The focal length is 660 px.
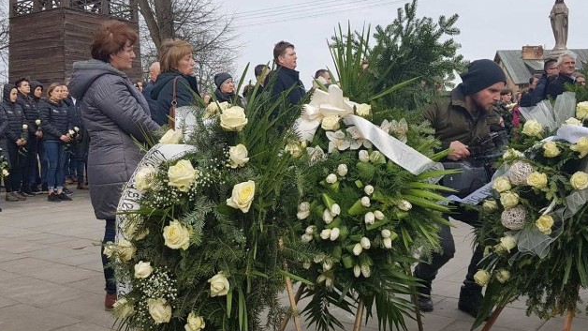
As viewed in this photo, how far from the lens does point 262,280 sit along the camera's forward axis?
109 inches

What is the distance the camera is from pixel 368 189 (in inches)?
132

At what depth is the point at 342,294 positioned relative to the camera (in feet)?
11.3

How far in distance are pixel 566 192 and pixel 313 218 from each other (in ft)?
4.19

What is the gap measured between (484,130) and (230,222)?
2681mm

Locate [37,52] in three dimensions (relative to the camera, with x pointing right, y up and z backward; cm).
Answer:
(-1000, 442, -2545)

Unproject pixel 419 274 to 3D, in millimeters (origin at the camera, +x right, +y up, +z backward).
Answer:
(910, -786, -4765)

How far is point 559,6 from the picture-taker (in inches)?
1071

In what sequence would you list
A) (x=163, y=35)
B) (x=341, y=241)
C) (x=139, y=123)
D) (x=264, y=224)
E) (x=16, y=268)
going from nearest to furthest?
(x=264, y=224)
(x=341, y=241)
(x=139, y=123)
(x=16, y=268)
(x=163, y=35)

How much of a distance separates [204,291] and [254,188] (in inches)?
18.3

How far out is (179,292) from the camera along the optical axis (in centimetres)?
267

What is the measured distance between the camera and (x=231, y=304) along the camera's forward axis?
267 cm

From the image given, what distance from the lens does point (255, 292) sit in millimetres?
2742

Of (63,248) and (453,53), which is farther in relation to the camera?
(63,248)

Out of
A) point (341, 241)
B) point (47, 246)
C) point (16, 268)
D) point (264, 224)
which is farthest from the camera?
point (47, 246)

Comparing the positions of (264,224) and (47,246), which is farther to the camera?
(47,246)

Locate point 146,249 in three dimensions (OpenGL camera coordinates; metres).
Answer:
(-0.62, -0.35, -2.73)

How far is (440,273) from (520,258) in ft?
9.48

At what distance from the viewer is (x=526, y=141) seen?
358 centimetres

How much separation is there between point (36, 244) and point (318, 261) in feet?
18.4

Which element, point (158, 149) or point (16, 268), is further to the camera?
point (16, 268)

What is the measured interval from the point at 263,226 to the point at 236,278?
249 millimetres

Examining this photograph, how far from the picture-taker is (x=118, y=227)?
2973mm
